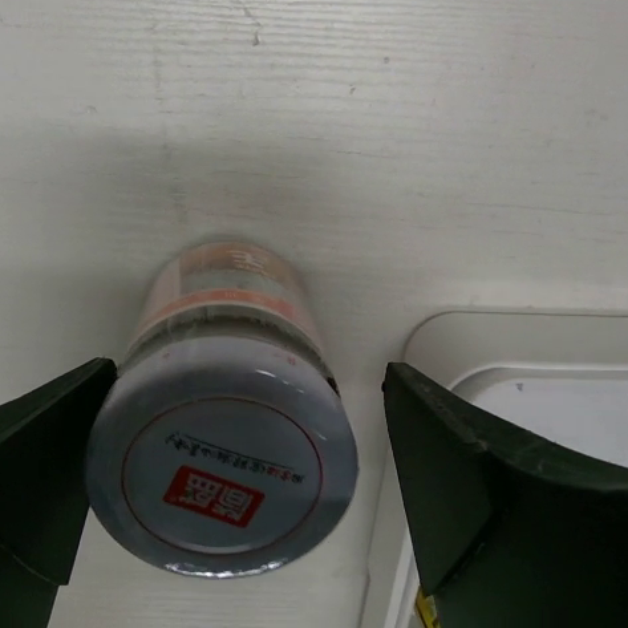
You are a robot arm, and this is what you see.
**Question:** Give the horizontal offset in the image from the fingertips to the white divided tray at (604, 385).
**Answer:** 11.8 cm to the right

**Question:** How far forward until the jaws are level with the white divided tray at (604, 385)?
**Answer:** 1.0 cm

